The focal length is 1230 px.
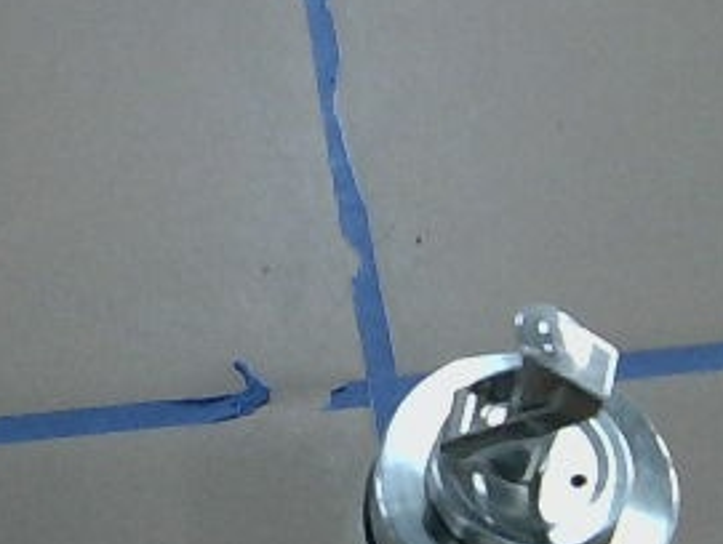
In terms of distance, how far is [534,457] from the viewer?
0.212 metres

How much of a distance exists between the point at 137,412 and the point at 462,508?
8.10 inches

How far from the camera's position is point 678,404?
0.415 metres

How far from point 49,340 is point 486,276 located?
152mm

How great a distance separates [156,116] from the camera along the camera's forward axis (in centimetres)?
46.9

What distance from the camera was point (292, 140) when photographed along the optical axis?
466 millimetres

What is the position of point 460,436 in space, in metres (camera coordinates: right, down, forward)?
(0.017, 0.029, 0.220)

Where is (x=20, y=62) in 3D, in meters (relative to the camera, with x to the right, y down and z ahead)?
(-0.134, -0.083, 0.480)

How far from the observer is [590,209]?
0.457 meters

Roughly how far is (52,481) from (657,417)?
0.196 m

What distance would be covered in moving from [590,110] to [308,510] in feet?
0.635

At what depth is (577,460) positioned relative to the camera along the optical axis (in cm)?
21.8

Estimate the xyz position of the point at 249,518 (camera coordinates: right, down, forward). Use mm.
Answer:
(-35, 77, 381)

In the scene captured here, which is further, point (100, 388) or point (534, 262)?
point (534, 262)

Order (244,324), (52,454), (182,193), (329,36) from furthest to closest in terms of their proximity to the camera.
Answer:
(329,36)
(182,193)
(244,324)
(52,454)

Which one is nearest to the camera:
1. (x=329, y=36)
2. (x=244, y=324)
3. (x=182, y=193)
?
(x=244, y=324)

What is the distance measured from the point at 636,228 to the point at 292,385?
0.136 m

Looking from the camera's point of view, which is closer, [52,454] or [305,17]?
[52,454]

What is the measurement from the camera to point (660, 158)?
1.544ft

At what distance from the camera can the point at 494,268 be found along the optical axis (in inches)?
17.34

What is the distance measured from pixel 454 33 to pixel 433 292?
0.393 ft

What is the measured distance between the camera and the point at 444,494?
21.6cm

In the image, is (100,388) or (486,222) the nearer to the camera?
(100,388)
